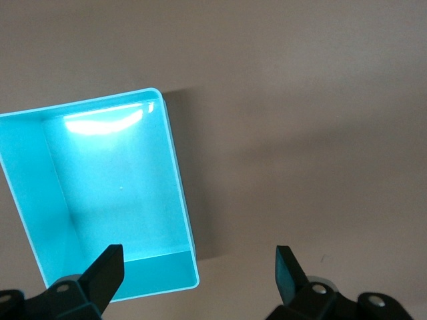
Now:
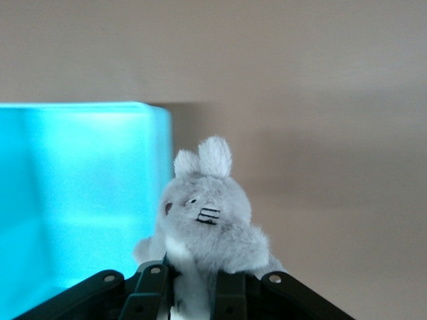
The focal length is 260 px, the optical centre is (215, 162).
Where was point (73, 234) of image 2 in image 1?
[96, 217]
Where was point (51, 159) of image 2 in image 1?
[69, 156]
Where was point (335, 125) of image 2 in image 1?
[285, 90]
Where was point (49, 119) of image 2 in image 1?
[63, 122]
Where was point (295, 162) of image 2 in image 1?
[262, 122]
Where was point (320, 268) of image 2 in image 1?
[297, 201]
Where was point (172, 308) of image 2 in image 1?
moved
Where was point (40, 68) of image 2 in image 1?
[51, 83]
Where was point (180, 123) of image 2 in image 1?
[171, 108]
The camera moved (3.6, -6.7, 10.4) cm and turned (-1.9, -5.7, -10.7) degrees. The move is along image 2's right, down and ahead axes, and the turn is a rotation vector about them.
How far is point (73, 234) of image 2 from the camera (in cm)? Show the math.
In image 1: (96, 217)
Lens distortion: small
With the camera's turn undone = (96, 217) rotated by (1.9, 5.7, 10.7) degrees = (120, 186)
Parallax in y = 186 - 234 = -48 px
Pixels from centre = 186 - 162 = 24 px
Depth = (focal length × move down - pixels from centre × move ahead) / parallax = (260 × (-6.7) - 24 × 10.4) / (-48) = (-1742 - 249.6) / (-48) = -1991.6 / (-48) = 41.5 cm
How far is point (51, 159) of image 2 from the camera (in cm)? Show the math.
In image 1: (69, 156)
Lens distortion: small
With the camera's turn undone = (69, 156) rotated by (1.9, 5.7, 10.7) degrees = (105, 124)
Parallax in x = 105 - 51 = 54 px
Pixels from centre = 105 - 215 = -110 px
Depth = (focal length × move right - pixels from centre × move ahead) / parallax = (260 × 3.6 - (-110) × 10.4) / 54 = (936 - (-1144)) / 54 = 2080 / 54 = 38.5 cm
